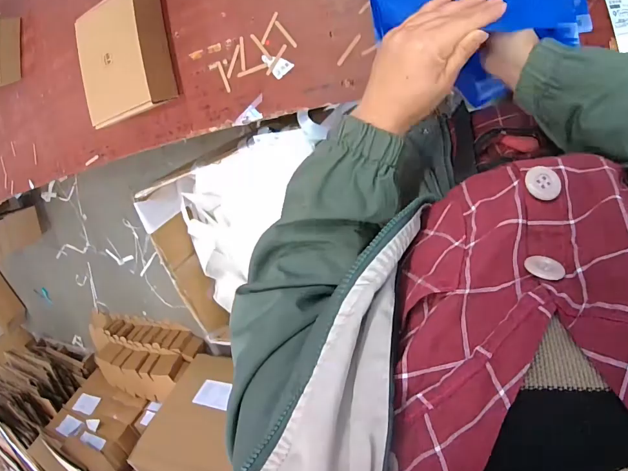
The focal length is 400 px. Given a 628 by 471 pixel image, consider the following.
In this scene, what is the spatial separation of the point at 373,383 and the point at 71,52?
30.94 inches

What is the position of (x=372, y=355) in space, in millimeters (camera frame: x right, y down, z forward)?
(29, 63, 199)

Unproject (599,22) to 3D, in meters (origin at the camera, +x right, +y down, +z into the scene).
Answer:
(0.350, -0.270, 0.349)

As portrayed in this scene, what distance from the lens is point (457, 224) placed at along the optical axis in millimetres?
252

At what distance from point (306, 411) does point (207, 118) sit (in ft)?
1.609

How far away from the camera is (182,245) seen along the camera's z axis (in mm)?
981

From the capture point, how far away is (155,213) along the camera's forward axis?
0.891m

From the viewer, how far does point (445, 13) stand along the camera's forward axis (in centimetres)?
26.8

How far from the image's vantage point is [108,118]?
0.556m

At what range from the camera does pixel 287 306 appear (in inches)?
12.15

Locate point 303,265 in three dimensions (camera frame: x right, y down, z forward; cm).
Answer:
(-0.9, 2.6, 34.2)

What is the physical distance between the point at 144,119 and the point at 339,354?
1.886 ft

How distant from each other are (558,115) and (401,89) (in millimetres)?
132

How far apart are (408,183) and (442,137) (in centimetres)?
9.2

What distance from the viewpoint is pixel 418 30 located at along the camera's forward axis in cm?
26.7

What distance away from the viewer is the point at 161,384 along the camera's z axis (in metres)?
2.019

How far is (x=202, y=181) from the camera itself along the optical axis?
92.6cm
